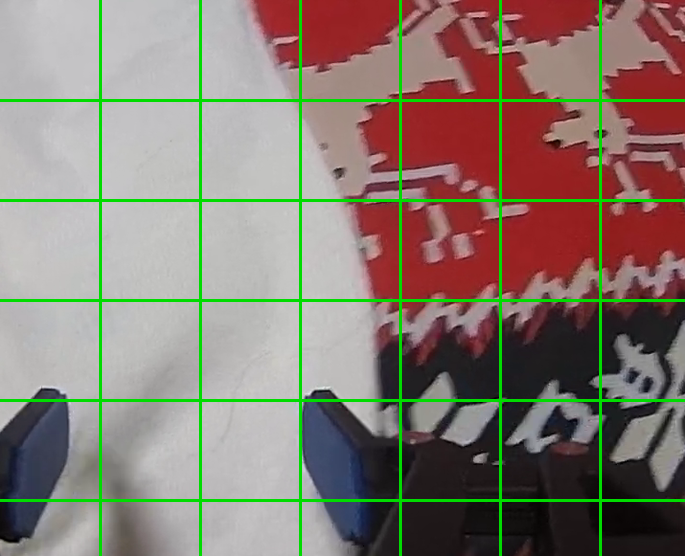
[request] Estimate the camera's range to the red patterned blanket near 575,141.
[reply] 11.1 in
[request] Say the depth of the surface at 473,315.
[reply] 9.4 in
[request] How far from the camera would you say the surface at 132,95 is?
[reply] 11.0 in
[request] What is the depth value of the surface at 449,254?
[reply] 9.9 in
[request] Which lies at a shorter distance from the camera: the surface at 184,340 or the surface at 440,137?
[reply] the surface at 184,340
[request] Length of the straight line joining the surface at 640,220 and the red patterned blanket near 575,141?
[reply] 1.8 in
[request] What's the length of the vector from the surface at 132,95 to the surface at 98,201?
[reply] 2.3 in
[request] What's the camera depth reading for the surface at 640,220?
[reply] 10.2 in
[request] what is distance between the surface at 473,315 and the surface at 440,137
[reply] 3.2 in
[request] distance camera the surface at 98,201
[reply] 9.8 in
